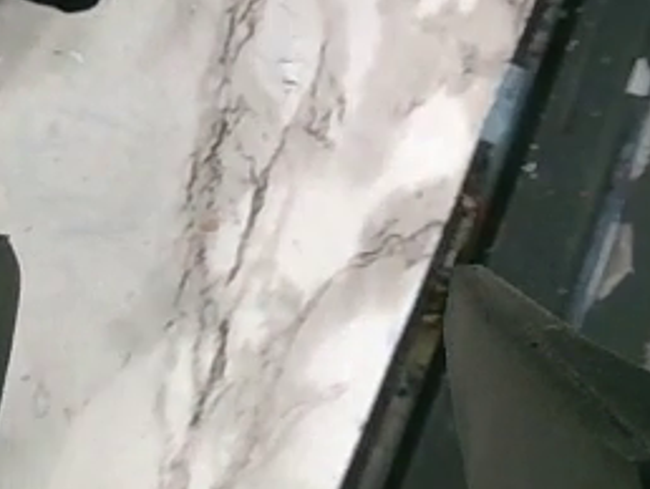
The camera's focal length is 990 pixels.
[INFO] depth to pixel (56,465): 10 inches
[INFO] foreground pick, pixel (175,286) vs pixel (613,28): pixel (175,286)
[INFO] pixel (613,28) → pixel (175,286) length: 9 inches
[INFO] larger camera distance pixel (343,328) or pixel (144,281): pixel (343,328)
[INFO] pixel (59,288)/pixel (323,422) farther from lens: pixel (323,422)
[INFO] Distance (pixel (343,328), pixel (56,465)): 4 inches
